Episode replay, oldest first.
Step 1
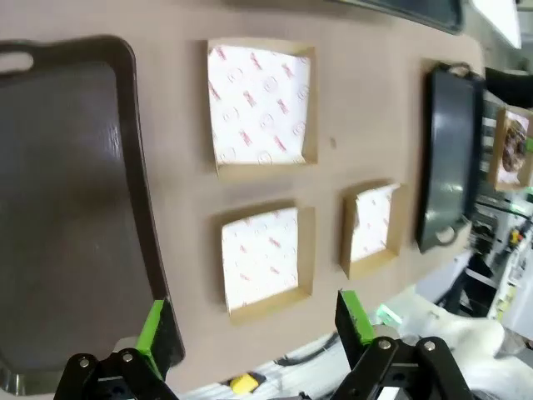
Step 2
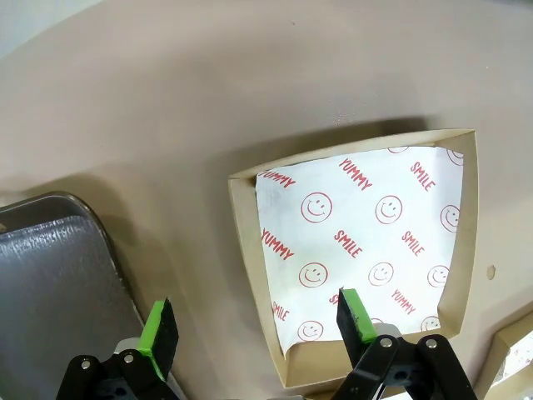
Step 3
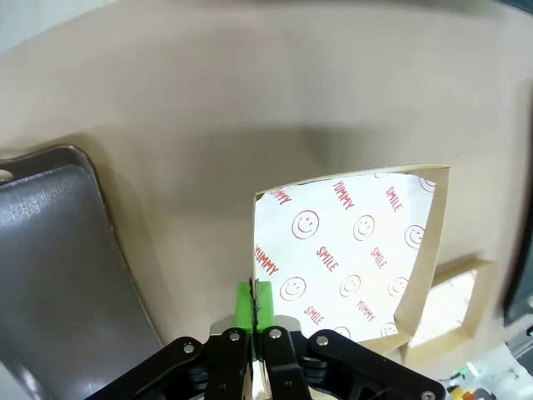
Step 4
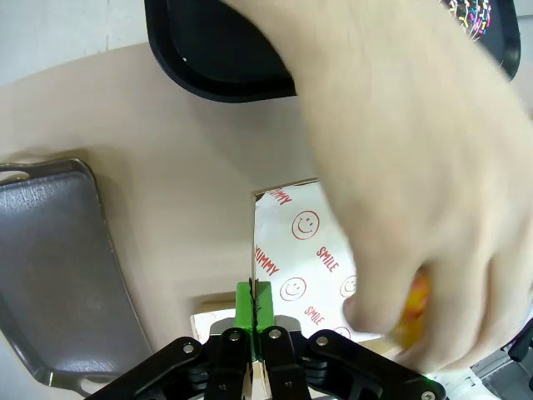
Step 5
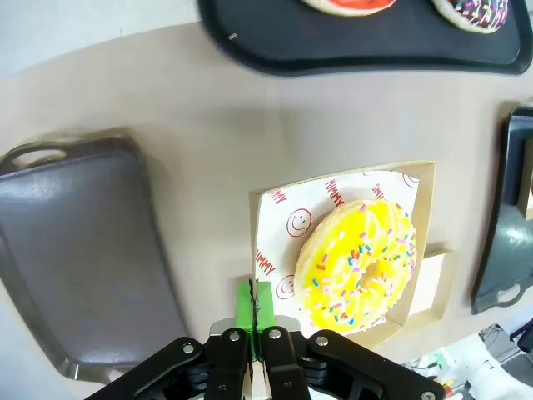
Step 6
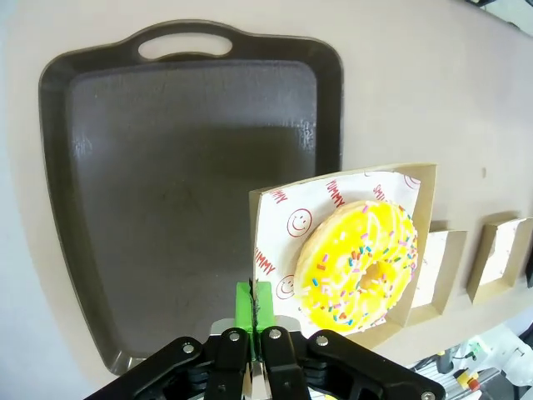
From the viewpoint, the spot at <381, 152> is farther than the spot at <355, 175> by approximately 152 mm.
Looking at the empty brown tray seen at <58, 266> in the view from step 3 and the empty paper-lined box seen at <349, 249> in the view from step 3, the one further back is the empty brown tray.
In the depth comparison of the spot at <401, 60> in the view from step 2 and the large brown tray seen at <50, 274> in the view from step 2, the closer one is the spot at <401, 60> in the view from step 2.
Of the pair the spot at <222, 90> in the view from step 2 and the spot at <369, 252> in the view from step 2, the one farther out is the spot at <369, 252> in the view from step 2.
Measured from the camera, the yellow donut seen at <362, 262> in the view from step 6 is 165 mm away.
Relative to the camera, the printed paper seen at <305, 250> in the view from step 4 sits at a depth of 167 mm.
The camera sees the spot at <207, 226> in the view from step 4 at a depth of 340 mm.
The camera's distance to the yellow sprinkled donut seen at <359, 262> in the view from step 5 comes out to 164 mm.
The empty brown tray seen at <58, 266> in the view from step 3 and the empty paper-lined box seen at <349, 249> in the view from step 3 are 270 mm apart.
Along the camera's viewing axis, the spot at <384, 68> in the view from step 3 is 231 mm out.
